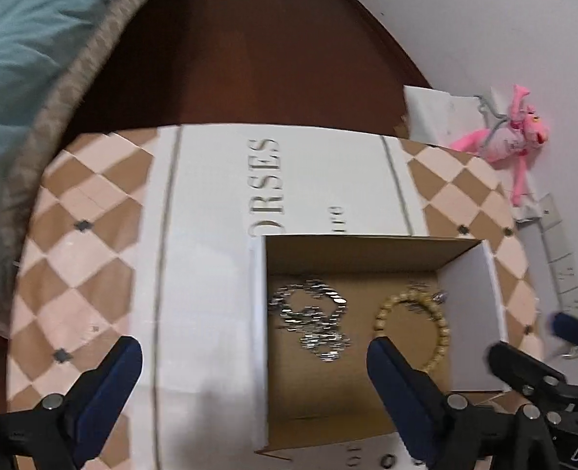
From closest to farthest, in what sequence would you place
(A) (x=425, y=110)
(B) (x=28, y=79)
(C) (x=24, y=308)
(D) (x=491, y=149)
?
(C) (x=24, y=308), (B) (x=28, y=79), (D) (x=491, y=149), (A) (x=425, y=110)

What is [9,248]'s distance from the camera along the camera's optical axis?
235 mm

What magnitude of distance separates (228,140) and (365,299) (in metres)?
0.202

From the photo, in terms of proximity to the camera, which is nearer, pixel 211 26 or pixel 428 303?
pixel 428 303

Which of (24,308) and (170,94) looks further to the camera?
(170,94)

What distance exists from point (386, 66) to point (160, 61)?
104.0 centimetres

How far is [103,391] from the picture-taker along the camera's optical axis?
0.225 feet

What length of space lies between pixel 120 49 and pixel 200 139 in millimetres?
1312

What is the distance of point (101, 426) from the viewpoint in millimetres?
63

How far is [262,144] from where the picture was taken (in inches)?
11.67

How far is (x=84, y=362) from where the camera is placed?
0.180 m

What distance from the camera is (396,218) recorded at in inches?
11.14

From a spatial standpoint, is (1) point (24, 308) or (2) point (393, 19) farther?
(2) point (393, 19)

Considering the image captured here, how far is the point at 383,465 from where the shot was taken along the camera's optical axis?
18.3cm

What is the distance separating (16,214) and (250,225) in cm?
30.2

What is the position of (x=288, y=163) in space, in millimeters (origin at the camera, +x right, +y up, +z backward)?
(1, 71, -290)

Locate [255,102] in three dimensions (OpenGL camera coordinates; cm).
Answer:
(-10.8, 46.7, -97.6)

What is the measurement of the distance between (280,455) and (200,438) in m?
0.062

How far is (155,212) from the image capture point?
24.7cm

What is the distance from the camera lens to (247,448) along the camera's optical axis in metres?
0.178

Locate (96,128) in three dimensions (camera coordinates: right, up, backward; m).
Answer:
(-0.655, 0.386, -0.837)

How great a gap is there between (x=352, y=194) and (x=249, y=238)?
110 millimetres

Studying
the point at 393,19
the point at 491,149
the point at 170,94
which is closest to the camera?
the point at 491,149
